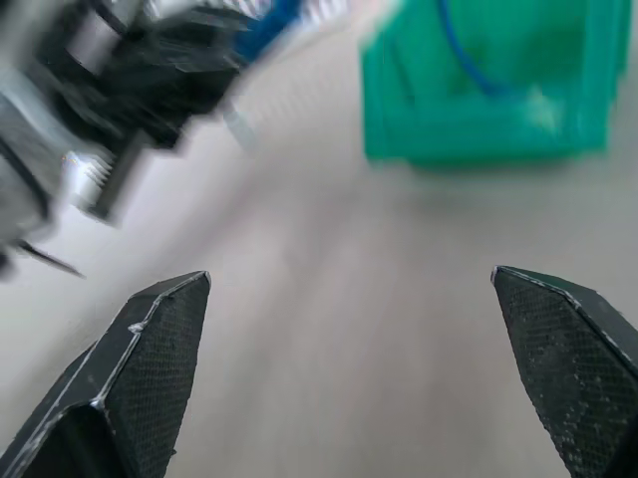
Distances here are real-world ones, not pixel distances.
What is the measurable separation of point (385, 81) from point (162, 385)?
7.76 inches

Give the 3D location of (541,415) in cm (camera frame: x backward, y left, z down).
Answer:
(-7.9, -4.6, 3.6)

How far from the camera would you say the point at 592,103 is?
0.559 feet

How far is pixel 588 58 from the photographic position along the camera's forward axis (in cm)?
16.8

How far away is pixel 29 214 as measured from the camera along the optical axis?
22.1 cm

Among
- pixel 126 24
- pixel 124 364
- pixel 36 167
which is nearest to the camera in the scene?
pixel 124 364

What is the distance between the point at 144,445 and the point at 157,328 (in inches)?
0.76

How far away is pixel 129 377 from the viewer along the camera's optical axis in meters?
0.06

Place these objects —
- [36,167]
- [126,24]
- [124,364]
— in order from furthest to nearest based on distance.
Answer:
[36,167] → [126,24] → [124,364]

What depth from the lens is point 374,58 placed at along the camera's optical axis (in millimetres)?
212

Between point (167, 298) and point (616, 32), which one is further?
point (616, 32)

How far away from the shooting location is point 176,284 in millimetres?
84

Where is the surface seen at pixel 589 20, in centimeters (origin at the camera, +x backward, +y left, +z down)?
(-16.8, -11.9, -9.5)

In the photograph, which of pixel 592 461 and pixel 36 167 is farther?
pixel 36 167

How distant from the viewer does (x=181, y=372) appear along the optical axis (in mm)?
81

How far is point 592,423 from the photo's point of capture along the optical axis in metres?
0.07

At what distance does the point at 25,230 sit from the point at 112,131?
0.393 ft

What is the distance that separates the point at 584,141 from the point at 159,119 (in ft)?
0.61

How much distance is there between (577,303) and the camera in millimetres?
71

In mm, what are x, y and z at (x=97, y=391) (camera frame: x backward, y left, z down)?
(-57, 32, 22)

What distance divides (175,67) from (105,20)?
0.095 feet

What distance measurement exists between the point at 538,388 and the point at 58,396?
0.09 meters
